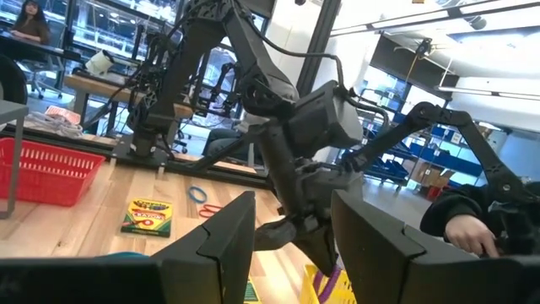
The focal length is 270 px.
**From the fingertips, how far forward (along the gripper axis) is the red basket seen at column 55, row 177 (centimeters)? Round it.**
The red basket seen at column 55, row 177: 26 cm.

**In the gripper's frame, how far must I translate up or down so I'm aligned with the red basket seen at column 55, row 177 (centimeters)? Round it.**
Go 11 cm down.

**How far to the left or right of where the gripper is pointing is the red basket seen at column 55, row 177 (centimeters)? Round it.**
My estimate is 33 cm left.

